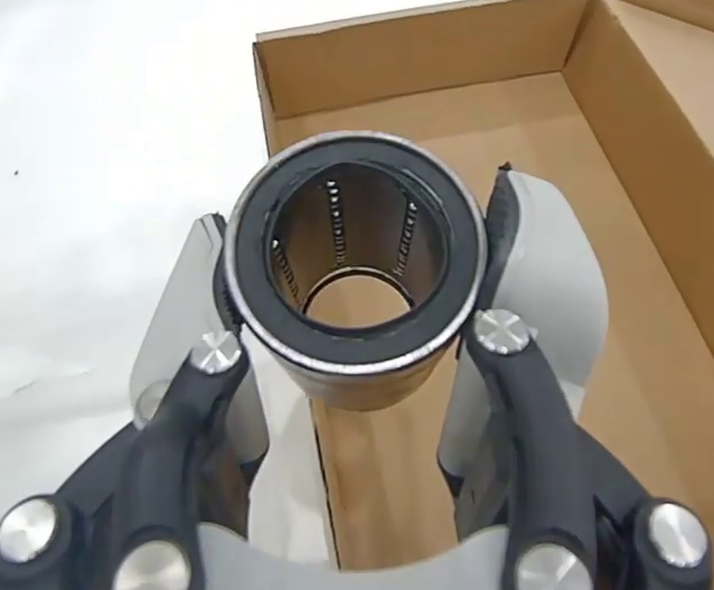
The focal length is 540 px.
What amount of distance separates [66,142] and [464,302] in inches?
13.25

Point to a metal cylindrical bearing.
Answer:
(351,267)

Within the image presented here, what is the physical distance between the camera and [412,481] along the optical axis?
0.259 m

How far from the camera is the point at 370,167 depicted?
11.4 cm

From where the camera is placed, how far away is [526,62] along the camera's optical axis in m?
0.333

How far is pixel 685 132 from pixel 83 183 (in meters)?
0.349

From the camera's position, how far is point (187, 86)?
0.359 metres

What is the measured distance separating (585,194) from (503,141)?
0.061m

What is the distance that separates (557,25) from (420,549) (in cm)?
30.2

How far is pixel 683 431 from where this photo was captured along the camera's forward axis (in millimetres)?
260

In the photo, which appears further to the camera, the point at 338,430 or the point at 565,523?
the point at 338,430

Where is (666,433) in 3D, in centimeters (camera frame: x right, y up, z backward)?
(14.8, -6.7, -26.0)

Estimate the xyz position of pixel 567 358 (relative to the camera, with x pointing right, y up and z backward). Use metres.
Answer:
(0.038, -0.012, -0.098)

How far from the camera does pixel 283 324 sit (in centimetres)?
10.5

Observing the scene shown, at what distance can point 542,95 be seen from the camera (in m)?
0.338

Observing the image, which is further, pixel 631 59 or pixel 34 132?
pixel 34 132

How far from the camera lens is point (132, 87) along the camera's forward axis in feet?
1.183

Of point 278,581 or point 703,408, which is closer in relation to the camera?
point 278,581
